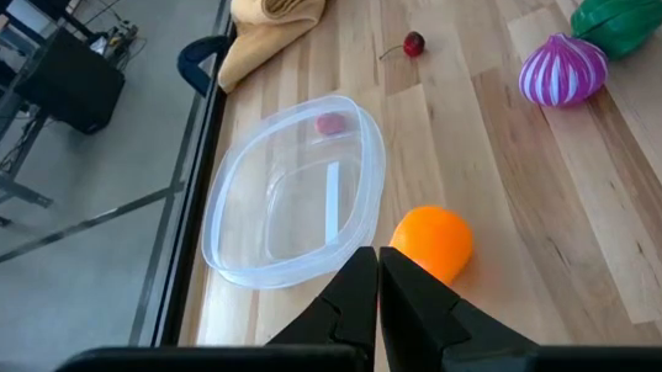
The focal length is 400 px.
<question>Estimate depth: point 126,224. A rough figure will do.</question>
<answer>2.3 metres</answer>
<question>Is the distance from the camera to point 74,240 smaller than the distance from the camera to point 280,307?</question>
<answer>No</answer>
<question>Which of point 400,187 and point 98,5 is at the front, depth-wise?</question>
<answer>Point 400,187</answer>
